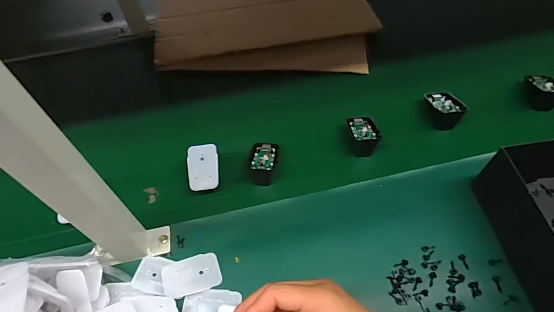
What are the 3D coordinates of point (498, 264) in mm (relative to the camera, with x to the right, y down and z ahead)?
(265, 131, 401)

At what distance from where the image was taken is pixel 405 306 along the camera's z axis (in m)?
0.376

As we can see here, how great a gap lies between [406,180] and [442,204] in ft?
0.182

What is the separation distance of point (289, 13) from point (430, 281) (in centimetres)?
60.1

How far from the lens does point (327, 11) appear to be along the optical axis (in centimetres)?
72.6

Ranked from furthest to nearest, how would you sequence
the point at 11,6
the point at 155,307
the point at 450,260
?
1. the point at 11,6
2. the point at 450,260
3. the point at 155,307

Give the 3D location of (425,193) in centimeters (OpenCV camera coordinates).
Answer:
(20.5, 5.2, 46.0)

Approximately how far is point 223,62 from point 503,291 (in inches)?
25.12

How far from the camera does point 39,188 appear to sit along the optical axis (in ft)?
0.905

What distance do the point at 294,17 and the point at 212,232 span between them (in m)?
0.523

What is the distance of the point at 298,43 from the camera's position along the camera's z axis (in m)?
0.736

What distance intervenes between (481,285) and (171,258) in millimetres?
378

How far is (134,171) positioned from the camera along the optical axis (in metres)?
1.004

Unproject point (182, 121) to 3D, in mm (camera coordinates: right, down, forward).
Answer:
(-294, -107, 1002)

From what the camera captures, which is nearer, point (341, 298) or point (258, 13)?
point (341, 298)

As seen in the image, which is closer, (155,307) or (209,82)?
(155,307)

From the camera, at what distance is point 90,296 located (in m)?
0.366

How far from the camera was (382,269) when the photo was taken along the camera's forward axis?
402 millimetres

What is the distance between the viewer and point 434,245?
1.374 feet

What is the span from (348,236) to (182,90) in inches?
28.58

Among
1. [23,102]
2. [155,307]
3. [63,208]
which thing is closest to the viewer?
[23,102]

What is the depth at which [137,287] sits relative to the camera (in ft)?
1.271

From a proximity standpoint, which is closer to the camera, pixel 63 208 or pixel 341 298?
pixel 341 298
